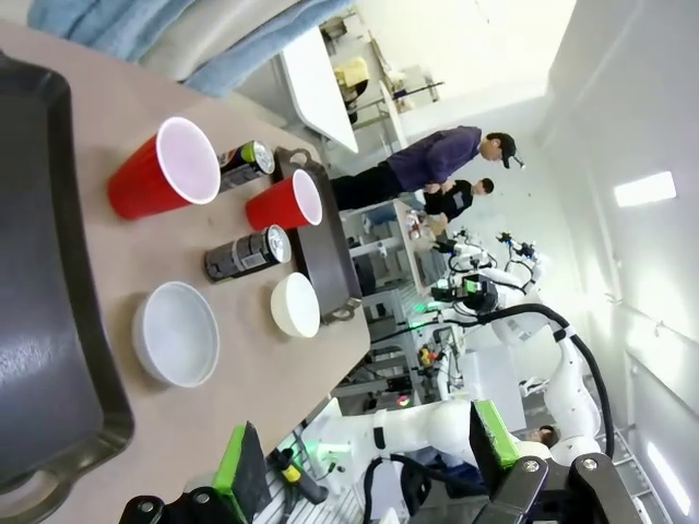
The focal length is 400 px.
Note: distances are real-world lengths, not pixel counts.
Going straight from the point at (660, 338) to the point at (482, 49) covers 349 centimeters.
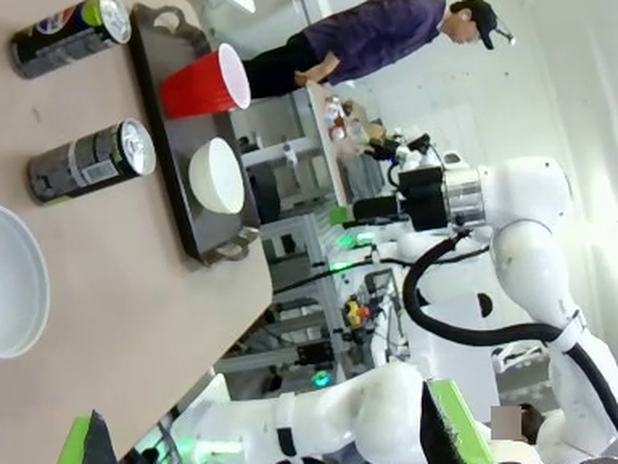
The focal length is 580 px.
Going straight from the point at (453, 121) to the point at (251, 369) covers 319 centimeters.
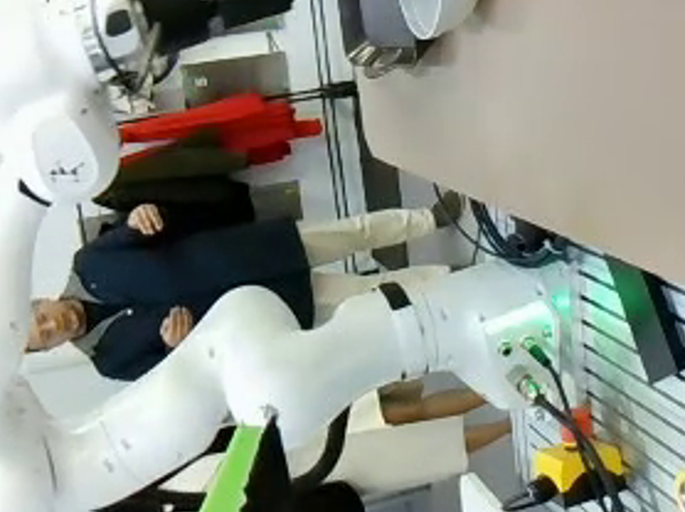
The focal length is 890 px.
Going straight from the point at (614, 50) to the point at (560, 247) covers 44 centimeters.
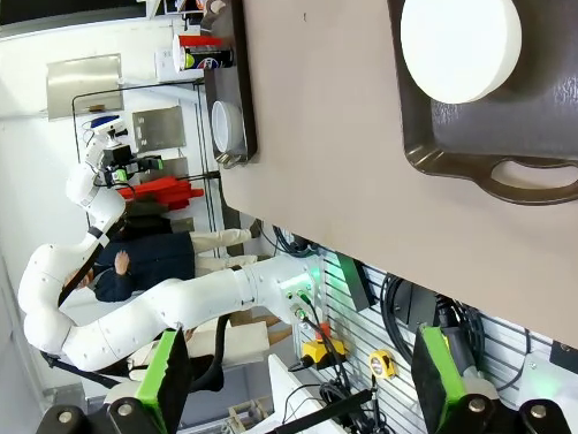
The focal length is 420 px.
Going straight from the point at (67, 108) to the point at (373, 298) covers 347 centimeters.
